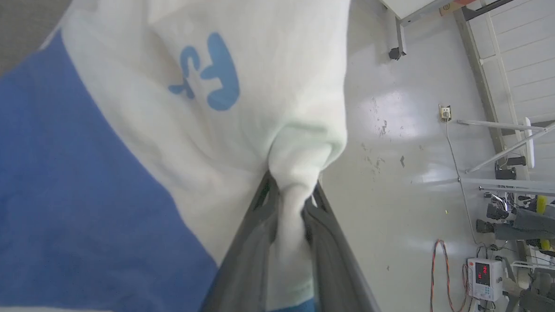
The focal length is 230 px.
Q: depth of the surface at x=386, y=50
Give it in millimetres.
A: Maybe 1255mm.
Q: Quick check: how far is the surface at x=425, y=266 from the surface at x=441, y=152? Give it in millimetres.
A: Roughly 779mm.
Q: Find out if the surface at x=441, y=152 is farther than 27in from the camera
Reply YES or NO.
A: YES.
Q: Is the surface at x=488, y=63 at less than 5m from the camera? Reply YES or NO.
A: YES.
